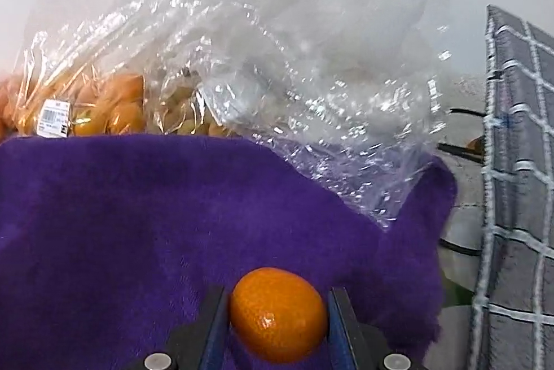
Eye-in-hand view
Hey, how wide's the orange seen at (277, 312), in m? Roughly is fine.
Around 0.03 m
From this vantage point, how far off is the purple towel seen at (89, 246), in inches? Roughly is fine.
Around 8 in
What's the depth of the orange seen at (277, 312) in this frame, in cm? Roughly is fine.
Around 11 cm
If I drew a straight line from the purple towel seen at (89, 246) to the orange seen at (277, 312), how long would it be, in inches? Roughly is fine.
Around 6 in
